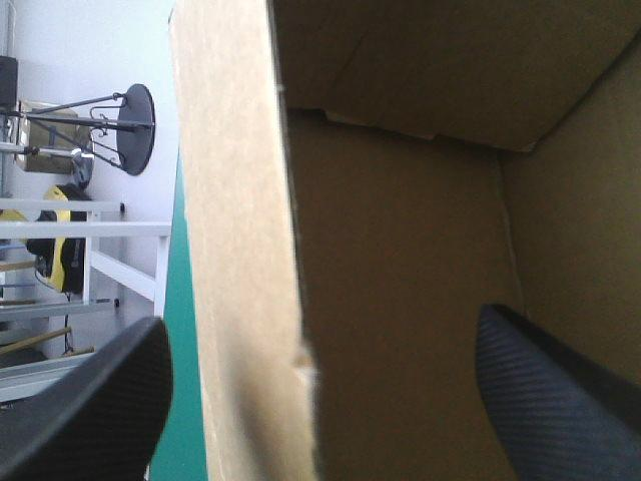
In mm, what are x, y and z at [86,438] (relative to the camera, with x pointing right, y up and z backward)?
(-37, -36, -81)

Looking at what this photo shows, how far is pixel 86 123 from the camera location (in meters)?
3.38

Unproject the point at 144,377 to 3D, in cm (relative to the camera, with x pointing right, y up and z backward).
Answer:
(-3.6, -3.4, -10.4)

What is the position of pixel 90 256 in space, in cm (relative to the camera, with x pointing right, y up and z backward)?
(-154.0, -27.5, -340.6)

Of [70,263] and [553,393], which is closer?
[553,393]

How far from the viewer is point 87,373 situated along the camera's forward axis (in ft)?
0.29

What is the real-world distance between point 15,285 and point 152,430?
5116 mm

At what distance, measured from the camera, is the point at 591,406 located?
0.07 meters

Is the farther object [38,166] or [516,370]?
[38,166]

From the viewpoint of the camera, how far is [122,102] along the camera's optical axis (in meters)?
3.48

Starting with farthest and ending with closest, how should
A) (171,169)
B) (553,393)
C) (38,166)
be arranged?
(38,166) → (171,169) → (553,393)

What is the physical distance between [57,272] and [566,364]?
168.64 inches

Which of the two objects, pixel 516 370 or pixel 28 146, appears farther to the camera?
pixel 28 146

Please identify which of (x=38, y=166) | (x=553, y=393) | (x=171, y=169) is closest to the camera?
(x=553, y=393)

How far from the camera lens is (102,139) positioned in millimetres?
3656

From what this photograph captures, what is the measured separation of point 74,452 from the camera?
0.08 metres

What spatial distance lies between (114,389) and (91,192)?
416.4 centimetres

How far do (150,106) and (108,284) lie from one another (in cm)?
126.4

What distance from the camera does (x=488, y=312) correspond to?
0.11 meters

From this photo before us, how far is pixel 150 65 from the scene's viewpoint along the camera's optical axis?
125.98 inches

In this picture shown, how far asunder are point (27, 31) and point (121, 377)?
19.221ft

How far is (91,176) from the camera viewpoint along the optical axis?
3.90 meters

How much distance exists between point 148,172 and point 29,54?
2.83 metres
